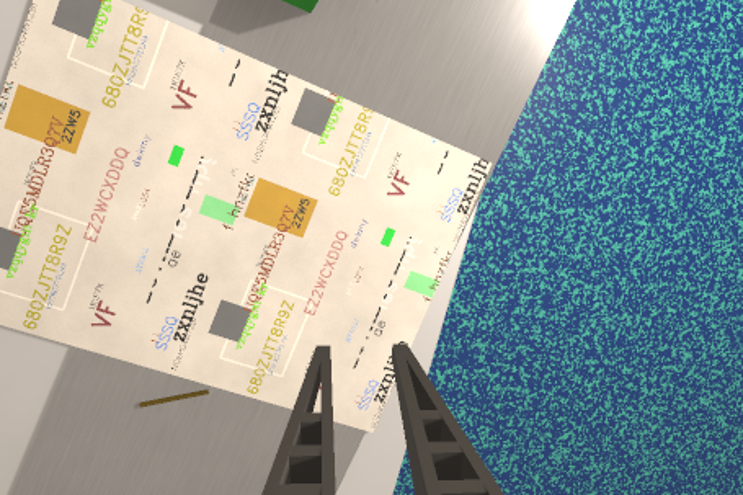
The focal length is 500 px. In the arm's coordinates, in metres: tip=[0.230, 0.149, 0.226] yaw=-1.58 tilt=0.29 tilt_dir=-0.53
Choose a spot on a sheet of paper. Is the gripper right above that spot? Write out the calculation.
Sheet of paper: at (201, 209)
Spot straight below the gripper: (296, 221)
Error right in the image ≈ -0.060 m
Error up in the image ≈ 0.010 m
Image right, in the arm's axes = (cos(yaw), sin(yaw)) = (cos(-1.58), sin(-1.58)) = (-0.009, -1.000)
Image up, in the arm's axes = (-sin(yaw), cos(yaw)) = (1.000, -0.009)
Move = error right × image right + error up × image up = -0.060 × (-0.009, -1.000) + 0.010 × (1.000, -0.009) = (0.011, 0.060) m
Goal = tip + move = (0.230, 0.149) + (0.011, 0.060) = (0.241, 0.209) m
Distance to move = √(0.011² + 0.060²) = 0.061 m
Lined up (within 0.02 m)? 0.061 ≥ 0.02, so no
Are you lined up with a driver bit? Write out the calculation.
Driver bit: at (173, 397)
Spot straight below the gripper: (296, 221)
Error right in the image ≈ -0.086 m
Error up in the image ≈ -0.114 m
Image right, in the arm's axes = (cos(yaw), sin(yaw)) = (cos(-1.58), sin(-1.58)) = (-0.009, -1.000)
Image up, in the arm's axes = (-sin(yaw), cos(yaw)) = (1.000, -0.009)
Move = error right × image right + error up × image up = -0.086 × (-0.009, -1.000) + (-0.114) × (1.000, -0.009) = (-0.113, 0.087) m
Goal = tip + move = (0.230, 0.149) + (-0.113, 0.087) = (0.117, 0.236) m
Distance to move = √((-0.113)² + 0.087²) = 0.143 m
Lined up (within 0.02 m)? 0.143 ≥ 0.02, so no
